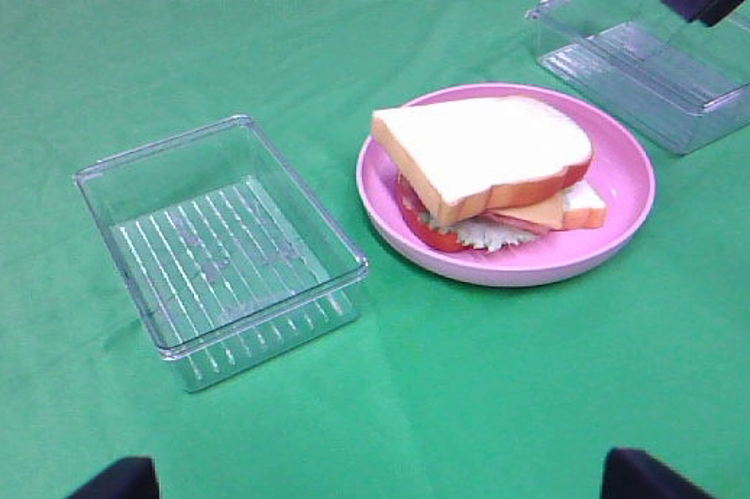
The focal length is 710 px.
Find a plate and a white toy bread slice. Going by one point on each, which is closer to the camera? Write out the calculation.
Plate: pixel (621, 177), depth ≈ 52.7 cm
White toy bread slice: pixel (474, 155), depth ≈ 47.8 cm
Depths: 47.8 < 52.7
Answer: white toy bread slice
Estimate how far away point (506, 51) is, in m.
0.674
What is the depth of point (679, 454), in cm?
39.6
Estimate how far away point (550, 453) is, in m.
0.399
